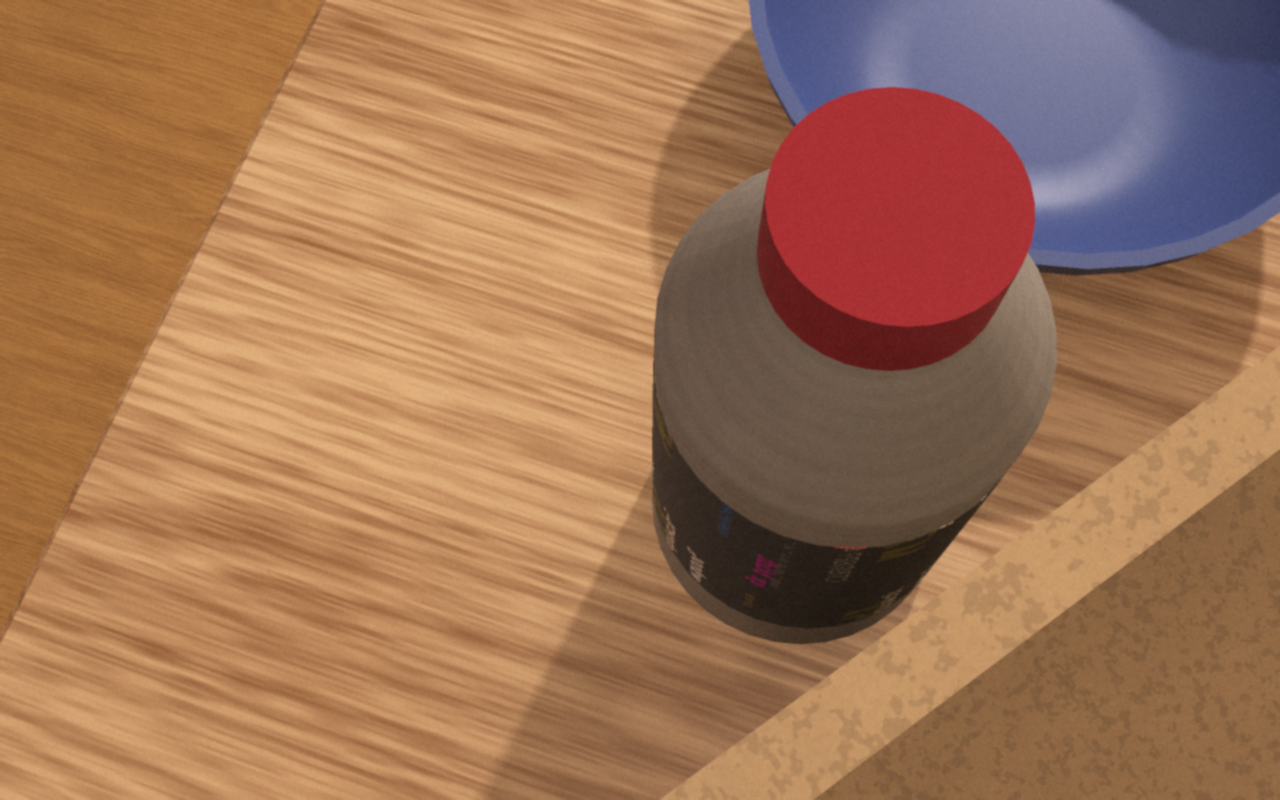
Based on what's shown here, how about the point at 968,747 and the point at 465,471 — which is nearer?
the point at 968,747

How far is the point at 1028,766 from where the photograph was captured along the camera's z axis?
248 millimetres

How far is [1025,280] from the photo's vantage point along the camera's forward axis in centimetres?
18.2

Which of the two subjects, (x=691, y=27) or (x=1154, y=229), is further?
(x=691, y=27)

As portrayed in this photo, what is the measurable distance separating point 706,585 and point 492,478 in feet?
0.166

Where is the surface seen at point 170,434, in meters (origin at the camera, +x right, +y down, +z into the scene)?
(-0.091, 0.007, 0.273)

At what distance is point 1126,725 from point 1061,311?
81 mm

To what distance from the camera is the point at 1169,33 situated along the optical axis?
29.9 centimetres

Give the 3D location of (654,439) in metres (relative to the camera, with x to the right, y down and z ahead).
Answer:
(0.002, 0.006, 0.222)

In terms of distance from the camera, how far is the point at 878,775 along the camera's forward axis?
24.8cm

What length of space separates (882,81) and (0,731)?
212 mm

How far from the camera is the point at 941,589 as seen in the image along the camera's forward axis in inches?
10.32

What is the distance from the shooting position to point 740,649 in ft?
0.847

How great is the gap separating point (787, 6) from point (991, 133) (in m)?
0.135

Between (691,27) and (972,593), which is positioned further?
(691,27)

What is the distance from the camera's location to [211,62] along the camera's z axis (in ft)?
4.019

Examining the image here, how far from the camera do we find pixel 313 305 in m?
0.283

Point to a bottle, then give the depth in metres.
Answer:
(846, 364), 0.167 metres
